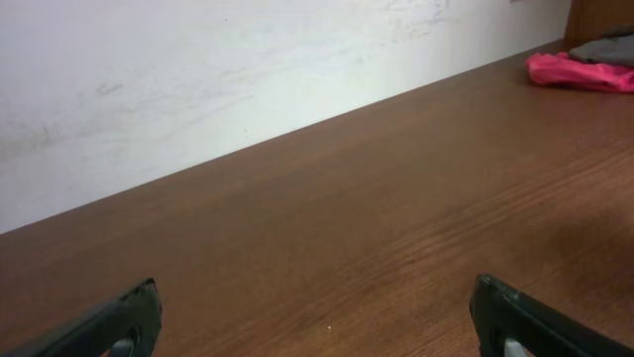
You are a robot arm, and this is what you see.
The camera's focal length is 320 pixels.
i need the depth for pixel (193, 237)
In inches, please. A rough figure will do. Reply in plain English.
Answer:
In camera coordinates, pixel (193, 237) has a depth of 17 in.
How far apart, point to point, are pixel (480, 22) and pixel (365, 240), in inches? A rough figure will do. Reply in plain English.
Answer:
Between pixel (480, 22) and pixel (365, 240), the distance is 26 in.
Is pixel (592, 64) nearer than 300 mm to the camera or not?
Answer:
No.
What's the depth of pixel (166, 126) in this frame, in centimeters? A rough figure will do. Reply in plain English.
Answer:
In camera coordinates, pixel (166, 126) has a depth of 56 cm.
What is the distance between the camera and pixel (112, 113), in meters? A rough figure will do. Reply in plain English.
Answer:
Seen from the camera, pixel (112, 113) lies at a depth of 0.52 m.
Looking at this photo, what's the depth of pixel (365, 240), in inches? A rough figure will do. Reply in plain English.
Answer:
In this image, the depth of pixel (365, 240) is roughly 14 in.
